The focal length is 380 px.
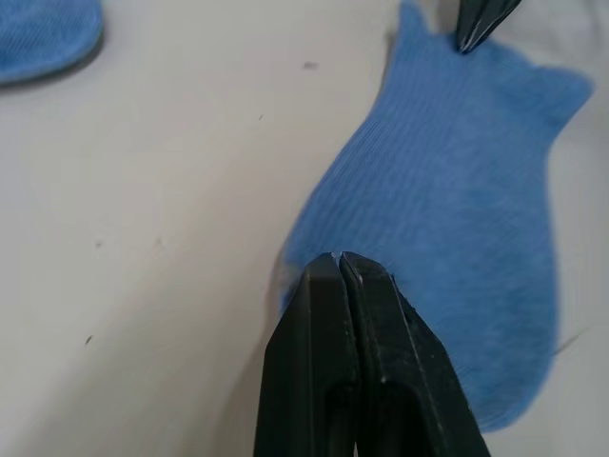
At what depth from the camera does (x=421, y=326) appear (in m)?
0.07

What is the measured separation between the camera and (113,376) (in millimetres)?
98

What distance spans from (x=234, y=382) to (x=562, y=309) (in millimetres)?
107

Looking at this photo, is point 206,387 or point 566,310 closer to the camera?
point 206,387

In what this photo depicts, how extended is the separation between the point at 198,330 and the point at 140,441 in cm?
2.9

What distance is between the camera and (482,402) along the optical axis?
10.0 cm

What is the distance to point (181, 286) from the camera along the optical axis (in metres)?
0.11

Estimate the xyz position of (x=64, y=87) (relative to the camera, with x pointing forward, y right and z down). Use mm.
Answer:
(157, -99, -58)

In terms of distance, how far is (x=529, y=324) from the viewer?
0.12 m

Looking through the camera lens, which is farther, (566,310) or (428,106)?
(428,106)

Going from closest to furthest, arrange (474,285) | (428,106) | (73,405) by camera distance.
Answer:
(73,405) → (474,285) → (428,106)

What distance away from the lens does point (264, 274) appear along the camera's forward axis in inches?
4.57

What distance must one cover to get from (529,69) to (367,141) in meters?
0.12

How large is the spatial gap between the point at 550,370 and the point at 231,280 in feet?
0.32

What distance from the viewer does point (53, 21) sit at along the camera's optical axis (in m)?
0.17

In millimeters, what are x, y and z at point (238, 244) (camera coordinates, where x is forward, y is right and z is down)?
(122, -21, 6)

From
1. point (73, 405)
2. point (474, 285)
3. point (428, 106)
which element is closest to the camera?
point (73, 405)

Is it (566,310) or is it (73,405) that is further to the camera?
(566,310)

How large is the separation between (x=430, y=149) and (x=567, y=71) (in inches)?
4.79

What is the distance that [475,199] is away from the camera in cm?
13.4

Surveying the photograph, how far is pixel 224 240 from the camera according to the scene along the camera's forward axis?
0.12 metres

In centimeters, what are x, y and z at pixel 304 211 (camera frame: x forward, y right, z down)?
(12.5, 0.0, -0.5)
